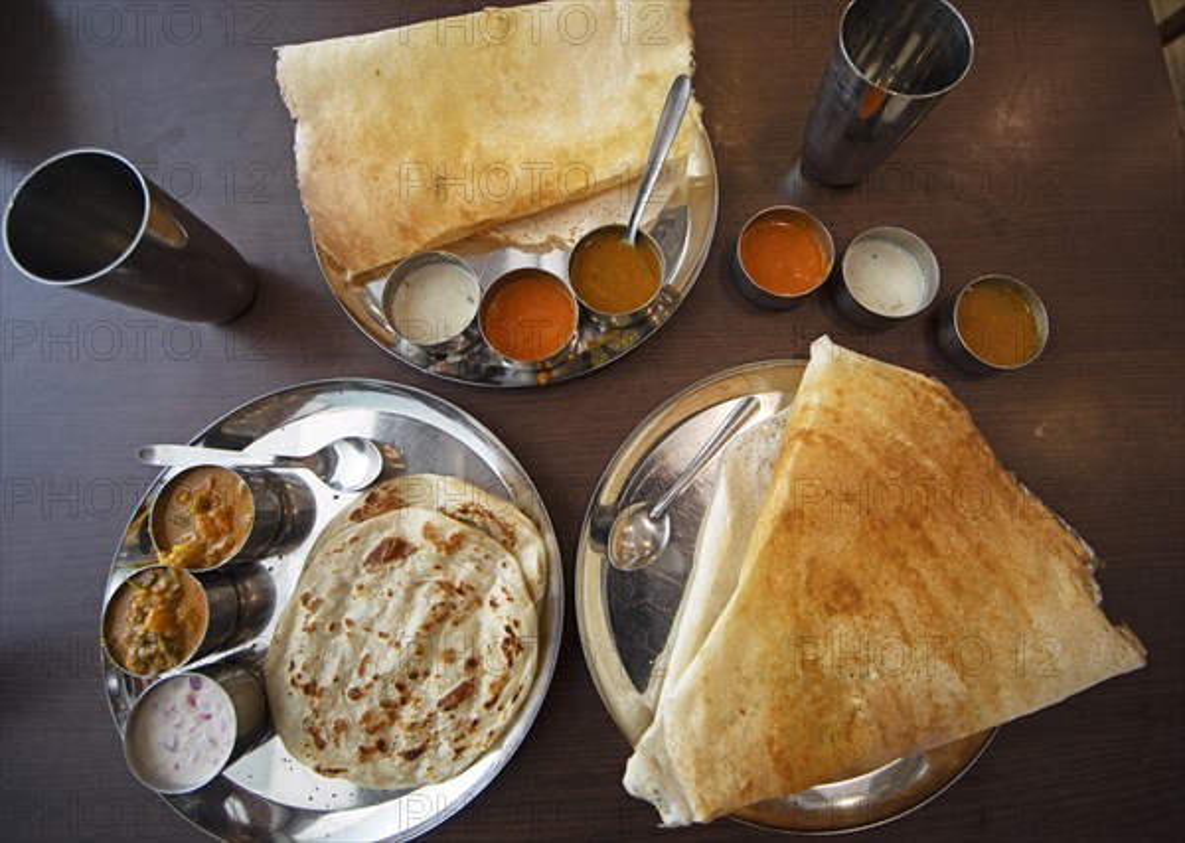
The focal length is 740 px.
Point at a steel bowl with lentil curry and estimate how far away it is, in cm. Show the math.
Pixel: (155, 620)
Opposite edges: (117, 664), (194, 577)
Size in pixels = √((194 - 117)² + (664 - 577)²) = 116 px
Real size ≈ 6.4 cm
Distance = focal length · real size / size in pixels = 740 · 6.4 / 116 = 40.8 cm
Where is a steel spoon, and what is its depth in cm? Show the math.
Pixel: (320, 462)
Opposite edges: (137, 455), (382, 464)
Size in pixels = √((382 - 137)² + (464 - 455)²) = 245 px
Real size ≈ 15.5 cm
Distance = focal length · real size / size in pixels = 740 · 15.5 / 245 = 46.8 cm
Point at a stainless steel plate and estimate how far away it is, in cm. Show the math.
Pixel: (660, 591)
Opposite edges: (625, 445), (838, 828)
Size in pixels = √((838 - 625)² + (828 - 445)²) = 438 px
Real size ≈ 25.9 cm
Distance = focal length · real size / size in pixels = 740 · 25.9 / 438 = 43.8 cm
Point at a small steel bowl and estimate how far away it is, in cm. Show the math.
Pixel: (226, 703)
Opposite edges: (129, 768), (261, 684)
Size in pixels = √((261 - 129)² + (768 - 684)²) = 156 px
Real size ≈ 8.3 cm
Distance = focal length · real size / size in pixels = 740 · 8.3 / 156 = 39.4 cm
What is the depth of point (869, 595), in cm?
37.3
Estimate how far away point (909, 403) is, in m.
0.412
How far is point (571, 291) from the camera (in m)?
0.447
